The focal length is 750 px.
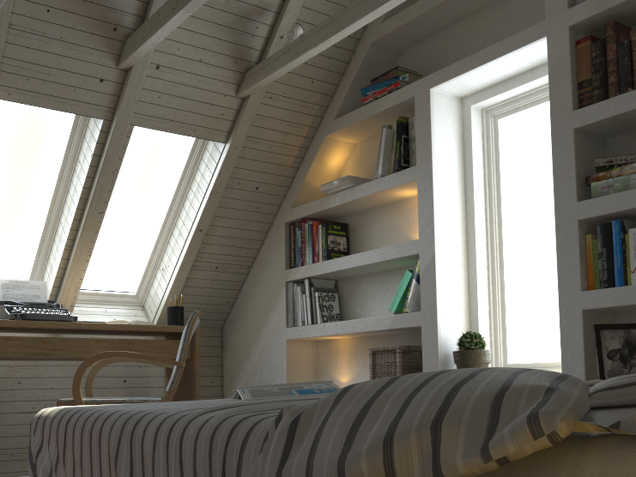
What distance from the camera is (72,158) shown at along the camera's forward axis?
3.71 metres

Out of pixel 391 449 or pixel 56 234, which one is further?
pixel 56 234

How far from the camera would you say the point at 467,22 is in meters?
3.57

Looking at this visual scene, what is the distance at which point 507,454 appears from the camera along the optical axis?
1.94ft

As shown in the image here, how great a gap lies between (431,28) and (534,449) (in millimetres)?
3303

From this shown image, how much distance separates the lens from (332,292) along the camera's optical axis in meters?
4.05

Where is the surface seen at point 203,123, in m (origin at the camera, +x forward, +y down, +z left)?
(3.73, -0.55, 0.55)

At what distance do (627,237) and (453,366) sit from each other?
3.12 ft

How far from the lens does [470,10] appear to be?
3511mm

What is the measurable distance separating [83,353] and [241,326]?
44.3 inches

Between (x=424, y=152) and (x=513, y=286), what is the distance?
71 centimetres

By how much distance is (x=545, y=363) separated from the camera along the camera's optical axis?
3136 mm

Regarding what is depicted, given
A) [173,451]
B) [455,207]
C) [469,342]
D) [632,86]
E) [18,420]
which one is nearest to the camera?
[173,451]

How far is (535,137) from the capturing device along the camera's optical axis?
3.39 meters

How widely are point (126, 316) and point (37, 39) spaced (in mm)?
1741

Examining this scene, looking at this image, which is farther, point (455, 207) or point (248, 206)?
point (248, 206)

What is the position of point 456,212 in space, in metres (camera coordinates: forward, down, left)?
(3.41, -0.11, -0.61)

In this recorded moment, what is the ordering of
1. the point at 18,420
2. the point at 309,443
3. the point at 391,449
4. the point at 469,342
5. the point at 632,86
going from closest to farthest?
the point at 391,449 < the point at 309,443 < the point at 632,86 < the point at 469,342 < the point at 18,420

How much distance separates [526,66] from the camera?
322 centimetres

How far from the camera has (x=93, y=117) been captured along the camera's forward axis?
11.3ft

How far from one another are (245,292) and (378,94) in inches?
57.7

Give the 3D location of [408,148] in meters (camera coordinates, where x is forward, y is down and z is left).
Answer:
(3.54, -0.40, -0.41)

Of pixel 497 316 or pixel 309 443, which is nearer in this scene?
pixel 309 443
